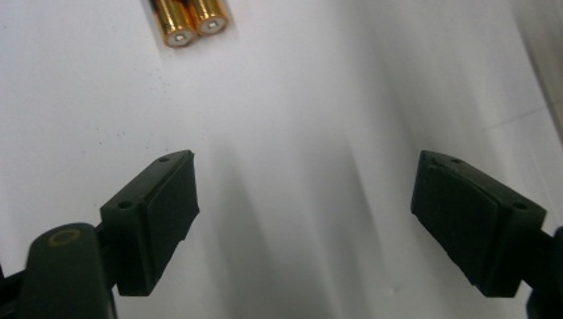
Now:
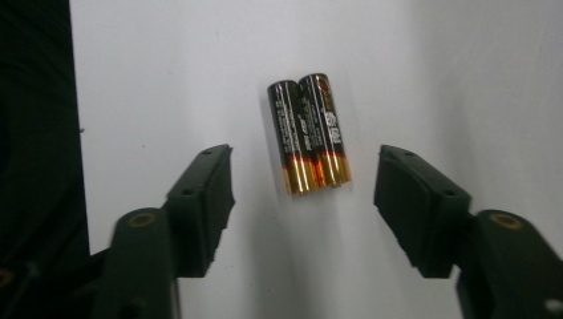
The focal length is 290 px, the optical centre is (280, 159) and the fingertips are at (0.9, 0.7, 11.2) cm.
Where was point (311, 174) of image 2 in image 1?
[183, 14]
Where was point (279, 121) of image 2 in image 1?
out of view
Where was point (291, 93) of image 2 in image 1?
out of view
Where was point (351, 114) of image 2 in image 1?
out of view
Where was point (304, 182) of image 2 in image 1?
[176, 22]
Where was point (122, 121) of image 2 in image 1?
out of view
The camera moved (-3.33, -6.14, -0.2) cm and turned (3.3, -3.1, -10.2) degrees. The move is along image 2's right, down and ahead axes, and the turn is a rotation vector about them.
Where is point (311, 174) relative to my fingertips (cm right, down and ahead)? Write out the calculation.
Same point in image 1: (183, 14)
Lens distortion: small
With the camera's turn undone = (183, 14) rotated by (-3.3, 3.1, 10.2) degrees = (227, 23)
Shift in y = 23 - 174 = -151 px
Pixels from centre = 23 - 159 = -136 px
Depth = (focal length × move down - pixels from centre × move ahead) / shift = (290 × (-6.14) - (-136) × (-0.2)) / (-151) = (-1780.6 - 27.2) / (-151) = -1807.8 / (-151) = 12.0 cm
Right of the camera = (x - centre x) × depth / focal length = (311 - 280) × 12.0 / 290 = 1.3 cm
Down from the camera = (y - centre y) × depth / focal length = (174 - 159) × 12.0 / 290 = 0.6 cm
From the fingertips = (right, down, depth) - fingertips = (1.3, 0.6, 12.0) - (0.9, 0.7, 11.2) = (0.4, -0.1, 0.8) cm
Between the fingers? maybe
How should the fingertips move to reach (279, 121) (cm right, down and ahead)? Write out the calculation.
Same point in image 1: out of view, so can't triangulate
Depth ≈ 12.4 cm
Right of the camera = (x - centre x) × depth / focal length = (279 - 280) × 12.4 / 290 = 0.0 cm
Down from the camera = (y - centre y) × depth / focal length = (121 - 159) × 12.4 / 290 = -1.6 cm
From the fingertips = (right, down, depth) - fingertips = (0.0, -1.6, 12.4) - (0.9, 0.7, 11.2) = (-0.9, -2.3, 1.2) cm
Between the fingers? no
